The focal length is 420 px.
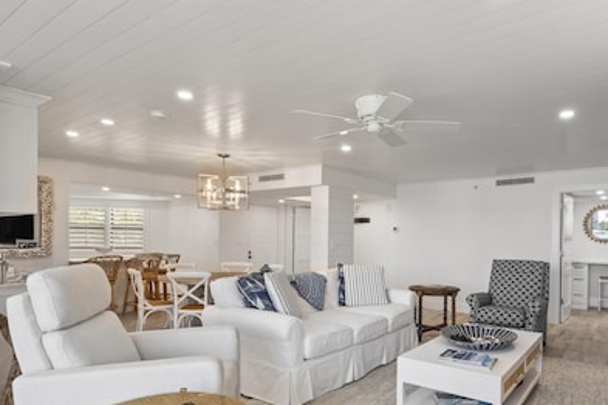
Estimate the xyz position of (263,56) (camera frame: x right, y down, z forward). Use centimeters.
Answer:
(-22, -89, 276)

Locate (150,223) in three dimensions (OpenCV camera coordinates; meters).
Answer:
(-3.01, 0.47, 8.95)

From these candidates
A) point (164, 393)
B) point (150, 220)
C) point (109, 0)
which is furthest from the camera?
point (150, 220)

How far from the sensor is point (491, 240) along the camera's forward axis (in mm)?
6633

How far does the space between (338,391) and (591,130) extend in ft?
11.2

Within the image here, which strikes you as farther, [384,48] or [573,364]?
[573,364]

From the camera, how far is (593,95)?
9.61 feet

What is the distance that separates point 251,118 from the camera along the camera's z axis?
4048mm

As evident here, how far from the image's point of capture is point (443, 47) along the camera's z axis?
95.6 inches

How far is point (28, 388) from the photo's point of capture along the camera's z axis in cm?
183

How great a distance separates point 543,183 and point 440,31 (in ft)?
16.0

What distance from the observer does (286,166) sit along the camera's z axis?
637cm

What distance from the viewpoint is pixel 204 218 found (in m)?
8.33

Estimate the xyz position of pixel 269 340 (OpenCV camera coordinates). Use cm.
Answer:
(-24, 105, 311)

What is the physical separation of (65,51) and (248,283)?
1987 millimetres

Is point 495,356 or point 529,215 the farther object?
point 529,215

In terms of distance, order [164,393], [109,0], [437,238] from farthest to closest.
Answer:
[437,238]
[109,0]
[164,393]

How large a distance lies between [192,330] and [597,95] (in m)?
3.29

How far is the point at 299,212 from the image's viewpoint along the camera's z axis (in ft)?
32.0

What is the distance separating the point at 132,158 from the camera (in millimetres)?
6181

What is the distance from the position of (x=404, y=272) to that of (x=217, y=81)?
569 cm

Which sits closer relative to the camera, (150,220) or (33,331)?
(33,331)

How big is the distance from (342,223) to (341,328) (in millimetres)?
3201
